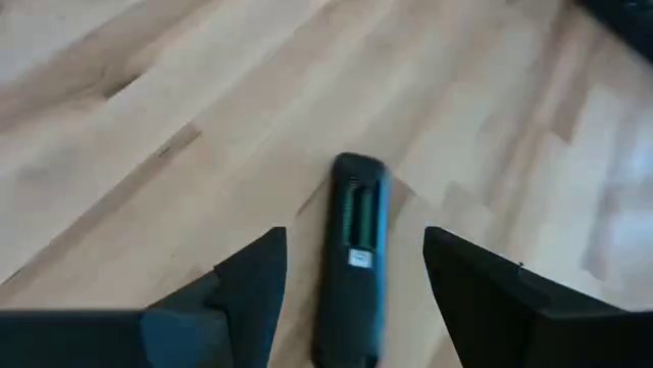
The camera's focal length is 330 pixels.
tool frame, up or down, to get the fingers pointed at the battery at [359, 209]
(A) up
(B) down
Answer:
(B)
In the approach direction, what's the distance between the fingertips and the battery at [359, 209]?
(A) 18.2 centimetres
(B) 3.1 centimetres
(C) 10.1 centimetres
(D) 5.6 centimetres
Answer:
(C)
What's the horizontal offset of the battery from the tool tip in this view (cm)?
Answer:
0.9 centimetres right
